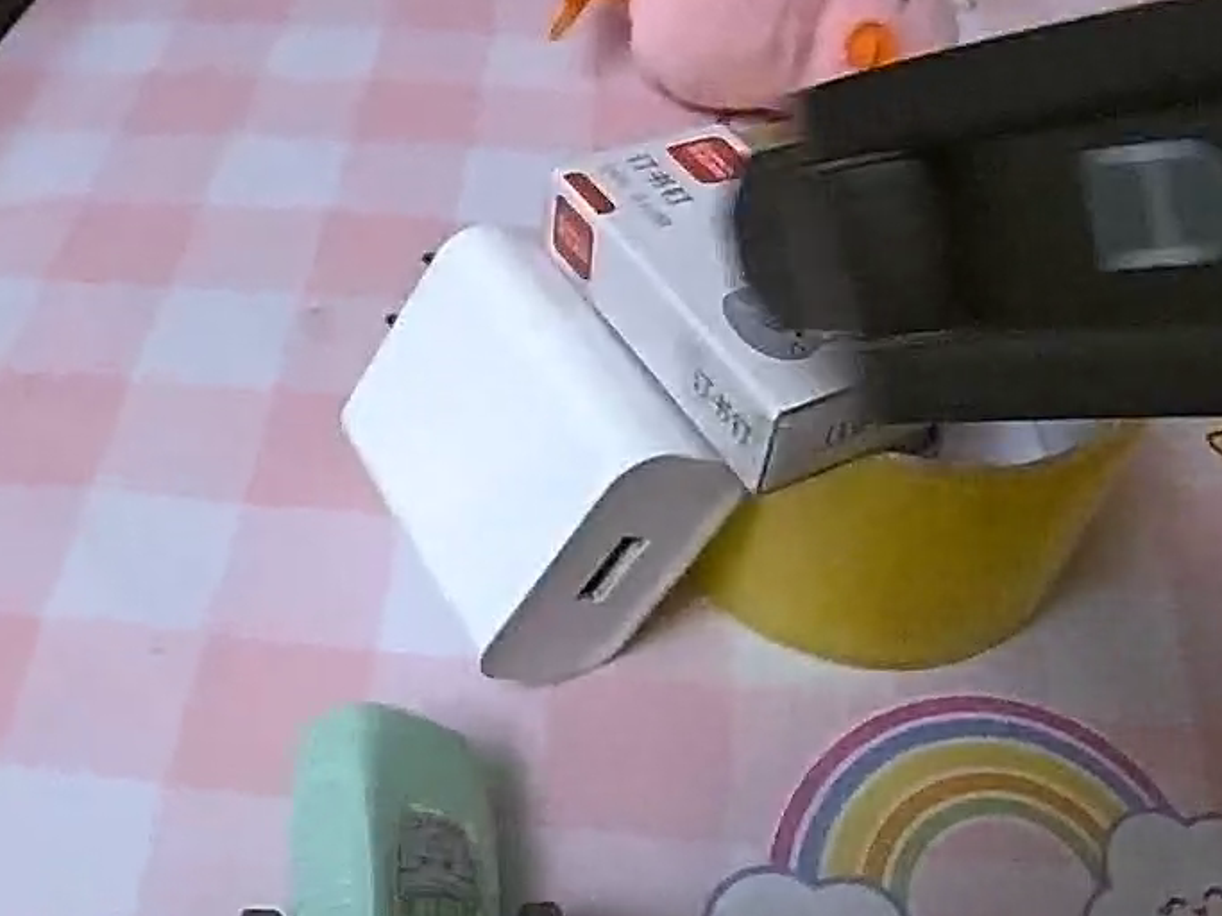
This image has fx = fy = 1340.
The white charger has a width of 2.2 inches.
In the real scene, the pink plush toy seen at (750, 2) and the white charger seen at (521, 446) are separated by 5.7 inches, point to point.
